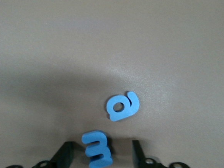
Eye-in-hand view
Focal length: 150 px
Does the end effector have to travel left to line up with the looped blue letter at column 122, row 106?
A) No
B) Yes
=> A
